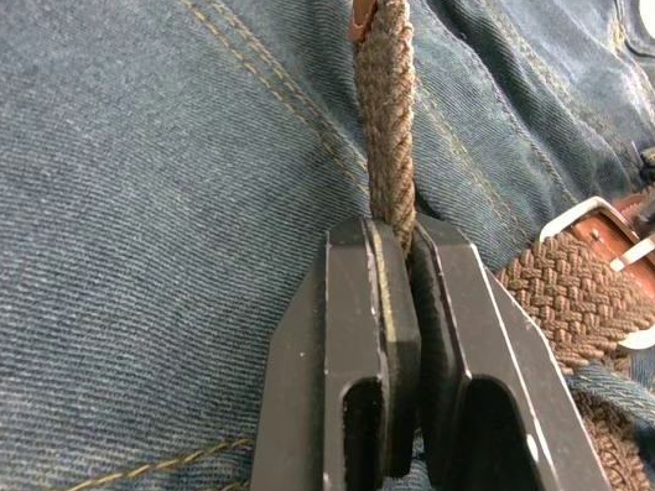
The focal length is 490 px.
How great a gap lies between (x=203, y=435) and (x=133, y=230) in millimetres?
36

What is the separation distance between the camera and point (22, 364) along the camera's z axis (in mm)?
71

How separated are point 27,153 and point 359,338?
6.3cm

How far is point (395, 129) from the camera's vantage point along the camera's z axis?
0.260 ft

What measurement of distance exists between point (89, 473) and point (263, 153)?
65 mm

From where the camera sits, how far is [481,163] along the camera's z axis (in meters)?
0.13

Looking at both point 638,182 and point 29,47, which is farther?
point 638,182

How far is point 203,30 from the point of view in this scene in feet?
0.36

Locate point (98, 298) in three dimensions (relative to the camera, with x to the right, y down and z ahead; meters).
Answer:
(-0.036, 0.008, 0.079)

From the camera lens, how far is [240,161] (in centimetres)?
10.1

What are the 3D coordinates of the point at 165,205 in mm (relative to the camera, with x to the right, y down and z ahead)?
(-29, -7, 90)

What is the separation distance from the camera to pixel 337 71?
0.12m

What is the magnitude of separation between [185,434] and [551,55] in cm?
20.0

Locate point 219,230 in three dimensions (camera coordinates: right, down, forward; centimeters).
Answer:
(-2.0, -0.3, 9.3)

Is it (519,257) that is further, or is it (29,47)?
(519,257)

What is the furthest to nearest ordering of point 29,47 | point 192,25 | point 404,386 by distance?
point 192,25 > point 29,47 > point 404,386

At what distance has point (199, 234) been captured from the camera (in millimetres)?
91

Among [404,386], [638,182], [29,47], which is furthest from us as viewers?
[638,182]

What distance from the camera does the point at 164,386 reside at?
7.9 centimetres

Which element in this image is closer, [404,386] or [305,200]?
[404,386]

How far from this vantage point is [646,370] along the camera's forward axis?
5.69 inches

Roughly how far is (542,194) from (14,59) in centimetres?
13.1

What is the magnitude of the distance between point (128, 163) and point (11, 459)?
0.160ft
